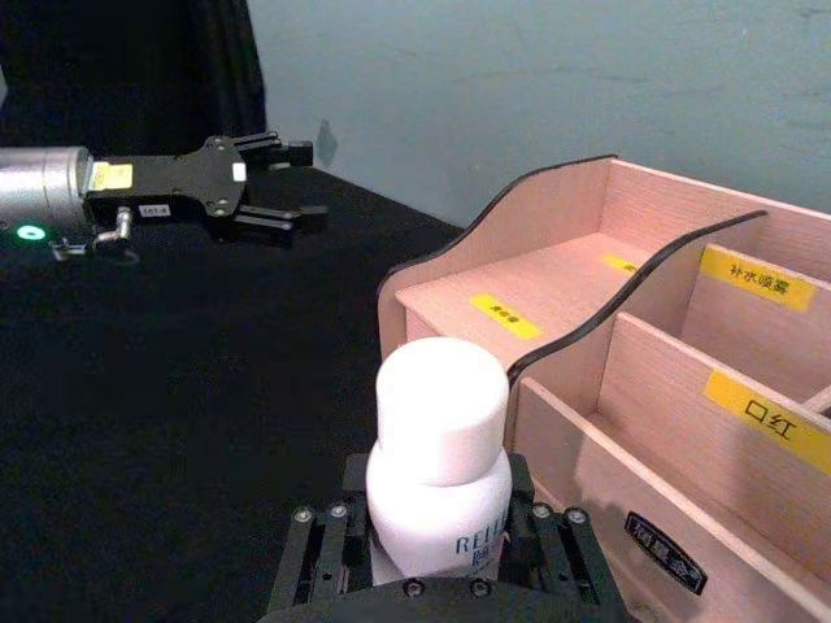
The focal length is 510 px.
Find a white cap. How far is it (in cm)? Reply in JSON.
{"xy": [439, 388], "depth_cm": 12.2}
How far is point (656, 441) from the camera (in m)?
0.236
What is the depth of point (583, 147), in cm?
44.6
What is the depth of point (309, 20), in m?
0.722
